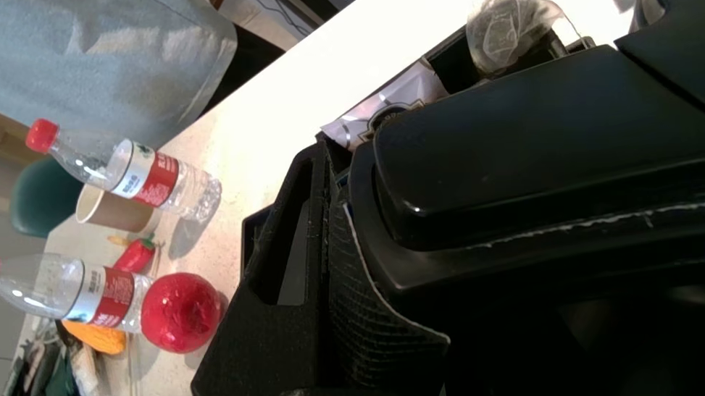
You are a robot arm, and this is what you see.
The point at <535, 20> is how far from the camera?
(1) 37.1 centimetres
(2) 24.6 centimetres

(2) 24.6 centimetres

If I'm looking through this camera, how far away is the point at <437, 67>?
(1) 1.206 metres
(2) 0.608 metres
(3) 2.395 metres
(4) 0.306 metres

(4) 0.306 metres

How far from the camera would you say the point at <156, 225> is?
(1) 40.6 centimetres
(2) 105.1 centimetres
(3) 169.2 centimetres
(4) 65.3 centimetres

(4) 65.3 centimetres

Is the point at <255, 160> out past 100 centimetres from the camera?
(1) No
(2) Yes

(1) No

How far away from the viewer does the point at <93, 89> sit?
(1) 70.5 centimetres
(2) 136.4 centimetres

(1) 70.5 centimetres

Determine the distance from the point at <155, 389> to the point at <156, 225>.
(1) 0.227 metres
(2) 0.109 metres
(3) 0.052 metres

(1) 0.227 metres

